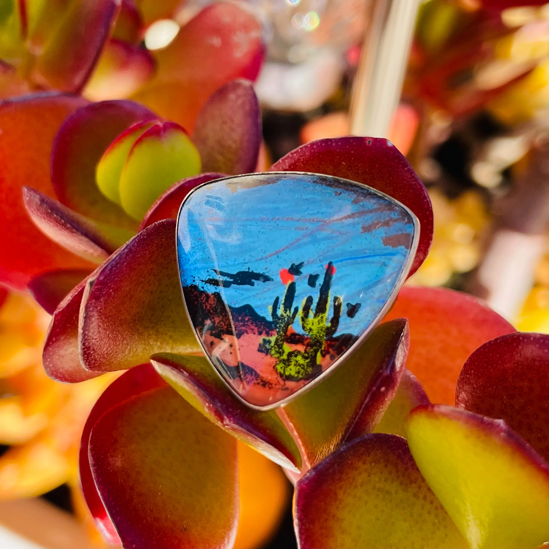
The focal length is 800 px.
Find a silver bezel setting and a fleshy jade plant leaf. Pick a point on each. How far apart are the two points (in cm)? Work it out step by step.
Silver bezel setting: at (361, 337), depth ≈ 8.2 cm
Fleshy jade plant leaf: at (369, 173), depth ≈ 8.8 cm
Offset in the image plane ≈ 1.8 cm
Depth offset = 8.8 − 8.2 = 0.6 cm
Straight-line distance = √(offset in the image plane² + depth offset²) = √(1.8² + 0.6²) = 1.9 cm
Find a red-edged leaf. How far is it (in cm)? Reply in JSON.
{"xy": [105, 403], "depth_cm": 9.5}
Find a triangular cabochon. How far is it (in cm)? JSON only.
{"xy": [287, 274], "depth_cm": 8.3}
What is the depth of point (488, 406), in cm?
8.5
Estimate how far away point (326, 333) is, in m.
0.082
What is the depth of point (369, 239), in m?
0.082
